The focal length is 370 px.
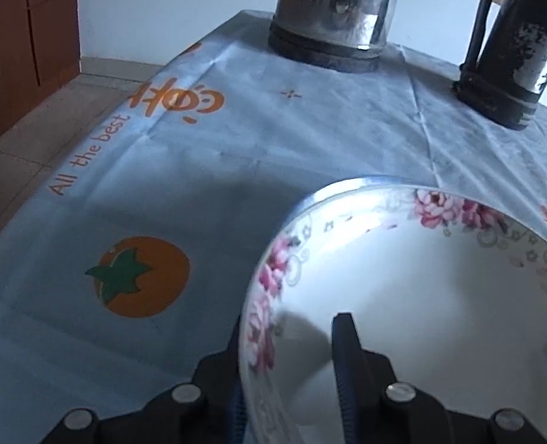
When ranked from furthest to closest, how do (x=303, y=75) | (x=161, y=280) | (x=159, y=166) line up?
1. (x=303, y=75)
2. (x=159, y=166)
3. (x=161, y=280)

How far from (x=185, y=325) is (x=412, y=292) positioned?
11.2 cm

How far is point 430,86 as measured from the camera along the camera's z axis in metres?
0.453

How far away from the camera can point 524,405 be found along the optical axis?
122 millimetres

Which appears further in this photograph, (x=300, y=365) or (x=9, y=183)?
(x=9, y=183)

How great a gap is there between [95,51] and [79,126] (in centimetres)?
67.7

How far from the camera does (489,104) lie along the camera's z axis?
41.7 centimetres

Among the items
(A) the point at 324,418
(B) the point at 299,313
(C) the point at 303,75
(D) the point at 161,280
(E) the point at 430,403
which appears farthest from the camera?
(C) the point at 303,75

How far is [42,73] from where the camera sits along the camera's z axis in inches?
65.17

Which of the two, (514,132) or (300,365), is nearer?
(300,365)

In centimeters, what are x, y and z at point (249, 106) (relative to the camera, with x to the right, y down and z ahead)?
(-2.3, -10.7, 32.4)

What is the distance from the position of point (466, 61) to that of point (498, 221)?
0.382 meters

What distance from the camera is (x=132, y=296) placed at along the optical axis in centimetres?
17.7

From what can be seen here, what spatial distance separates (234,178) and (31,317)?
0.160 metres

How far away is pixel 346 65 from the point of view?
42.1 centimetres

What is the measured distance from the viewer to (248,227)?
0.221m

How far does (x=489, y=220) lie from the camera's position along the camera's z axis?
166 mm

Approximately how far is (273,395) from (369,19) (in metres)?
0.451

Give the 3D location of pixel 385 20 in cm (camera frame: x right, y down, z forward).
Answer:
(14.6, -27.4, 41.9)

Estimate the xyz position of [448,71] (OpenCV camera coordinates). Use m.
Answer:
(0.297, -0.264, 0.534)

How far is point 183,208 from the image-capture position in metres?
0.224

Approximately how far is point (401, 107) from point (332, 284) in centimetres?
30.4
